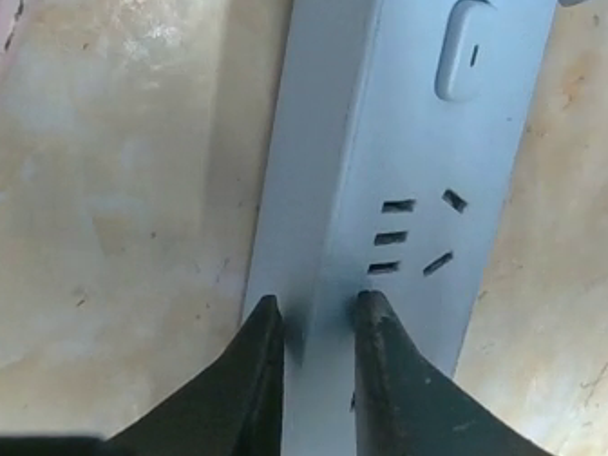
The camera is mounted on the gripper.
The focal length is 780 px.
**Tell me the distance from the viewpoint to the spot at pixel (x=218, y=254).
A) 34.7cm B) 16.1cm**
B

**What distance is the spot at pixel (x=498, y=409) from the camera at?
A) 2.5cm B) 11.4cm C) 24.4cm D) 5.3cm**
C

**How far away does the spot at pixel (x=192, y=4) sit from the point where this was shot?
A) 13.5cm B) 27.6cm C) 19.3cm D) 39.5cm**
A

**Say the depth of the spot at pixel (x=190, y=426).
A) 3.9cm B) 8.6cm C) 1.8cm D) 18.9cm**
B

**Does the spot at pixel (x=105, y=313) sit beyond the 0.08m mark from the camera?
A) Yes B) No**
A

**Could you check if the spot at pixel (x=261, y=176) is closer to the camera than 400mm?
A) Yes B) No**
A

